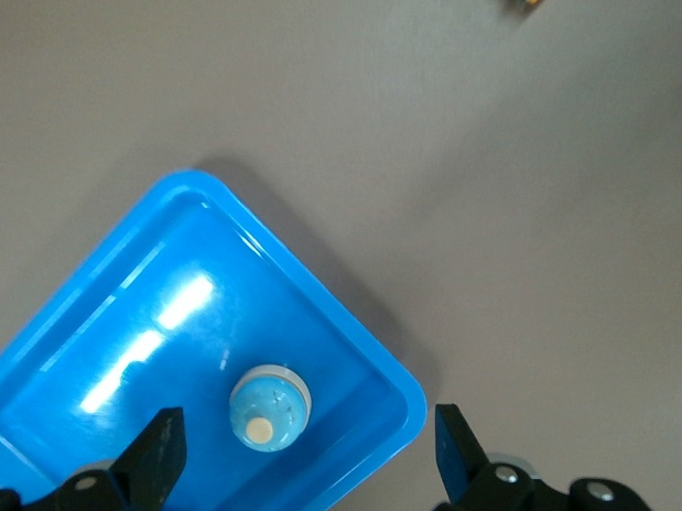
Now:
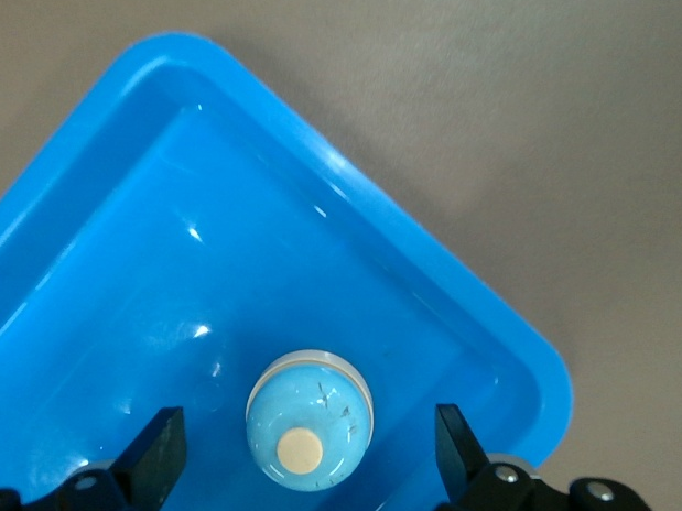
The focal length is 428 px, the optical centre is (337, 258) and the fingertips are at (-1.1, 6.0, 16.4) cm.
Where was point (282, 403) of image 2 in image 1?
[251, 400]
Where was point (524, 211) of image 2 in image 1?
[418, 291]
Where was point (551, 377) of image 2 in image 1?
[413, 398]
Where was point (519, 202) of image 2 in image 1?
[416, 284]
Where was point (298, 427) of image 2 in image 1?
[259, 417]
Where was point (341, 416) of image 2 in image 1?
[285, 412]
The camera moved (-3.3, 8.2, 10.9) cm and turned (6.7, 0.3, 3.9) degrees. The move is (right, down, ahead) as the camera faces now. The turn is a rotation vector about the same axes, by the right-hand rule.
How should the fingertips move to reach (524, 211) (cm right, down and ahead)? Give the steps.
Match in image 1: (418, 291)
Lens distortion: small
With the camera's turn undone = (418, 291) rotated by (-6.7, -0.3, -3.9) degrees = (421, 336)
Parallax in y = 336 - 211 = 125 px
Pixels from centre = 336 - 258 = 78 px
Depth = (focal length · move down - pixels from centre · move ahead) / parallax = (428 · 8.2 - 78 · 10.9) / 125 = (3509.6 - 850.2) / 125 = 2659.4 / 125 = 21.3 cm
Right of the camera = (x - centre x) · depth / focal length = (524 - 337) · 21.3 / 428 = 9.3 cm
Down from the camera = (y - centre y) · depth / focal length = (211 - 258) · 21.3 / 428 = -2.3 cm
Offset = (right, down, depth) - fingertips = (9.3, -2.3, 21.3) - (-1.1, 6.0, 16.4) = (10.4, -8.3, 4.9) cm
Between the fingers? no
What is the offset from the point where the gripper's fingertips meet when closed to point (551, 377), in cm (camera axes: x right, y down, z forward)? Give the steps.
Match in image 1: (413, 398)
Lens distortion: small
With the camera's turn undone = (413, 398) rotated by (-6.7, -0.3, -3.9) degrees = (426, 450)
Parallax in x = 426 - 551 = -125 px
Pixels from centre = 426 - 337 = 89 px
Depth = (focal length · move right - pixels from centre · move ahead) / parallax = (428 · (-3.3) - 89 · 10.9) / (-125) = (-1412.4 - 970.1) / (-125) = -2382.5 / (-125) = 19.1 cm
Right of the camera = (x - centre x) · depth / focal length = (551 - 337) · 19.1 / 428 = 9.6 cm
Down from the camera = (y - centre y) · depth / focal length = (377 - 258) · 19.1 / 428 = 5.3 cm
Offset = (right, down, depth) - fingertips = (9.6, 5.3, 19.1) - (-1.1, 6.0, 16.4) = (10.7, -0.7, 2.7) cm
Between the fingers? no
